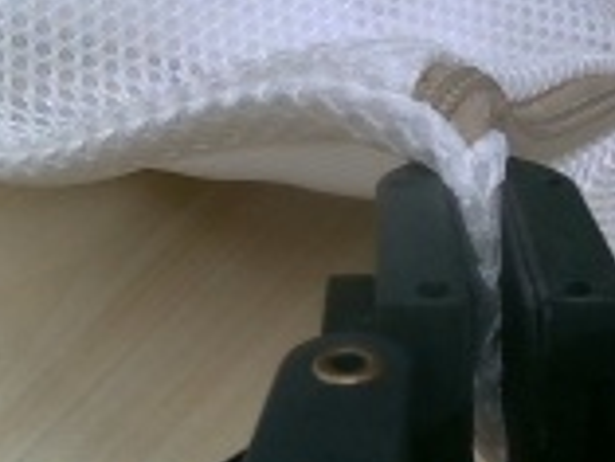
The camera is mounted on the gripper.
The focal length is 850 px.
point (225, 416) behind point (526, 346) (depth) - 5.0 inches
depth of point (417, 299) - 3.1 inches
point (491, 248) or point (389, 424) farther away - Point (491, 248)
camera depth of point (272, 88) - 5.0 inches
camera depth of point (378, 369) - 2.9 inches
